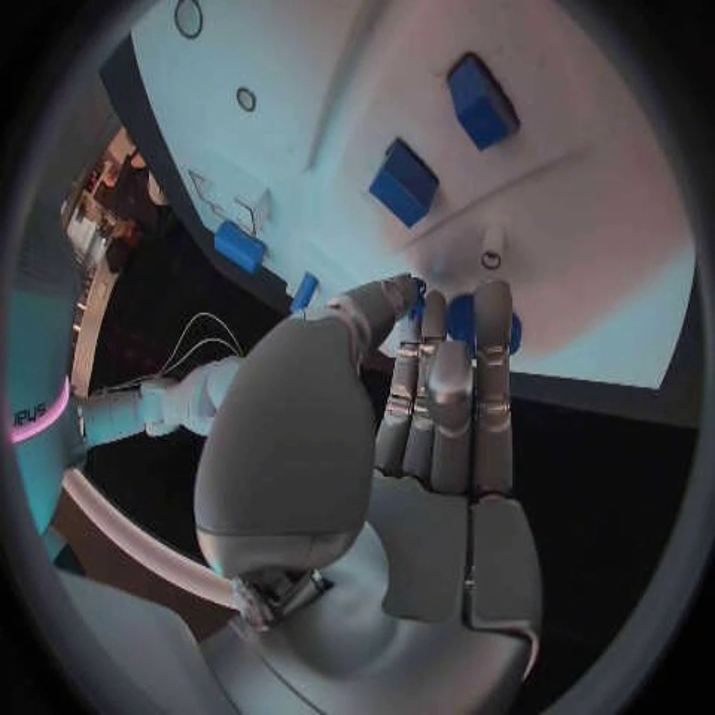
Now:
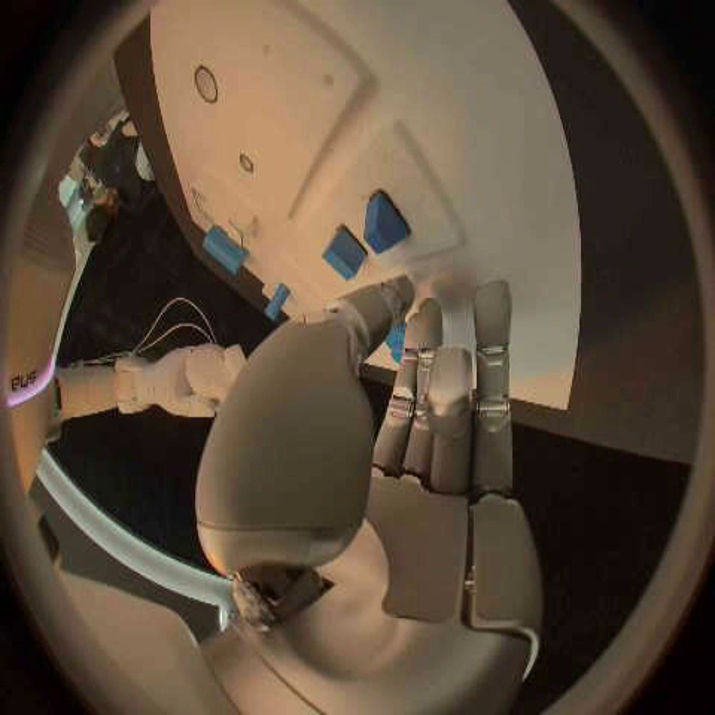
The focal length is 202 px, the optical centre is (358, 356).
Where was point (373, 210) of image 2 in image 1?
[457, 90]
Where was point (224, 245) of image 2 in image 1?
[236, 240]
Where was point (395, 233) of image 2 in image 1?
[495, 125]
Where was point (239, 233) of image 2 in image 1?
[248, 211]
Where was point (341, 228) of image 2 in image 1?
[397, 145]
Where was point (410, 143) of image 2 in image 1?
out of view
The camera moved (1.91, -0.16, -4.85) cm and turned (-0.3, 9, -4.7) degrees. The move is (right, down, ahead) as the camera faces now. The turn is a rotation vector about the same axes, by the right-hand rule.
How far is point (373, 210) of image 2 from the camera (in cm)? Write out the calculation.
Same point in image 1: (457, 90)
Lens distortion: too large to triangulate
Depth ≈ 8.2 cm
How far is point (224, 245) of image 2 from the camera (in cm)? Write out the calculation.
Same point in image 1: (236, 240)
Lens distortion: too large to triangulate
Depth ≈ 21.8 cm
